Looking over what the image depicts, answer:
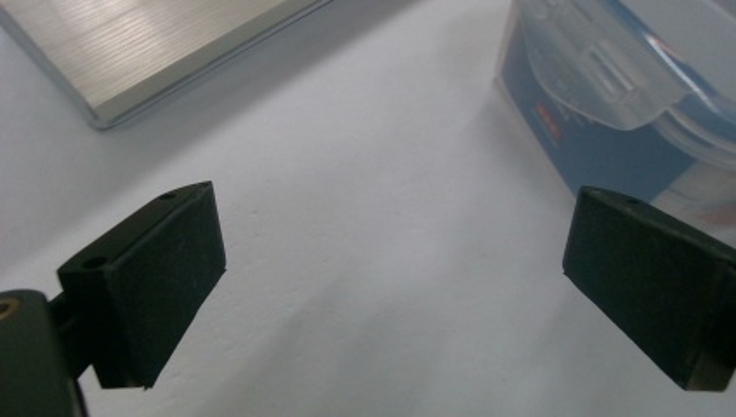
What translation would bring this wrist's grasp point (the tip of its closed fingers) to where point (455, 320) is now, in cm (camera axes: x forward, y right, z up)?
(1.4, 1.9, -3.1)

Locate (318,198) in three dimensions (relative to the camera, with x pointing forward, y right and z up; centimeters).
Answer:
(15.6, -2.0, 0.4)

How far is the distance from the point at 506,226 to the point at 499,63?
0.276ft

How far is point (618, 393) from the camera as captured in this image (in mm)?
112

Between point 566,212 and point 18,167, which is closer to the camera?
point 566,212

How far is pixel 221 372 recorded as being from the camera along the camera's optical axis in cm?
12.0

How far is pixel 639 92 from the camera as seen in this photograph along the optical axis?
97 mm

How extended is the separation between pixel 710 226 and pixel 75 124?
277mm

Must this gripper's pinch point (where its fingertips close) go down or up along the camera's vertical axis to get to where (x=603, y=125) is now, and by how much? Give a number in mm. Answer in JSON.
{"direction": "up", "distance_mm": 33}

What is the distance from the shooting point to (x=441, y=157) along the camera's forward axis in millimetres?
166

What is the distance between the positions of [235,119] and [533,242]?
0.146m

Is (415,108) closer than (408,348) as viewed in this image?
No

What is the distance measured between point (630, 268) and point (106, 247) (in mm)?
99

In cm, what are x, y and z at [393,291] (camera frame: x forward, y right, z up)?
(13.3, 1.0, -2.9)

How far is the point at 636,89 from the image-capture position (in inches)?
3.86

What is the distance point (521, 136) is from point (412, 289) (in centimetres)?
9.0

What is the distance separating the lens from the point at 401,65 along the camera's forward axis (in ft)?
0.660

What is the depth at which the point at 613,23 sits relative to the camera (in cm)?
10.3

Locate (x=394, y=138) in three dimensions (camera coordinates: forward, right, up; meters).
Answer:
(0.173, 0.013, 0.032)

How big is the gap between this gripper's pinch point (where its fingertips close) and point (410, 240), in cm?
3.2

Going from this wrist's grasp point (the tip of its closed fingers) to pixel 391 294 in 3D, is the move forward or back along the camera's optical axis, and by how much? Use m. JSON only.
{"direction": "forward", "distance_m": 0.020}

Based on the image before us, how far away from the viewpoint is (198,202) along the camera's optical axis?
0.278ft

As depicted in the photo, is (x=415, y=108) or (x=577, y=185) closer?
(x=577, y=185)

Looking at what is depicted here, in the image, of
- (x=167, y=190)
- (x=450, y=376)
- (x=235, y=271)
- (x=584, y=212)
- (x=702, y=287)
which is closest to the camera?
(x=702, y=287)

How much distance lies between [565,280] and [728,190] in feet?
0.169

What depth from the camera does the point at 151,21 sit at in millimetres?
210

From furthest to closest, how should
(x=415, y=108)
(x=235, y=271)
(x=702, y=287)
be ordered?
(x=415, y=108)
(x=235, y=271)
(x=702, y=287)
